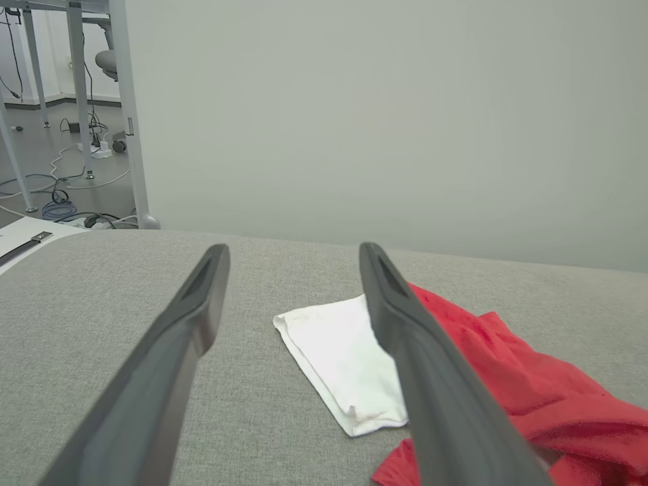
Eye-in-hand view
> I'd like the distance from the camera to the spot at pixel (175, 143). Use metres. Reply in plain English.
Seen from the camera, the spot at pixel (175, 143) lies at a depth of 0.608 m.
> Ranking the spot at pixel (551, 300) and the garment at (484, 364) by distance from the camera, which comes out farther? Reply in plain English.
When the spot at pixel (551, 300) and the garment at (484, 364) are compared by camera distance, the farther is the spot at pixel (551, 300).
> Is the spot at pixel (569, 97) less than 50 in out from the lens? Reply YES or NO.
YES
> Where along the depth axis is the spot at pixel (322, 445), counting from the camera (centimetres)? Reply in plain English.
The spot at pixel (322, 445) sits 23.0 cm from the camera.
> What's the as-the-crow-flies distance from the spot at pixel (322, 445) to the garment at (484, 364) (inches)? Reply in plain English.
The garment at (484, 364) lies at a distance from the spot at pixel (322, 445) of about 5.2 in.
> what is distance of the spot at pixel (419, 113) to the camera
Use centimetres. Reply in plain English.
Seen from the camera, the spot at pixel (419, 113) lies at a depth of 59.8 cm.
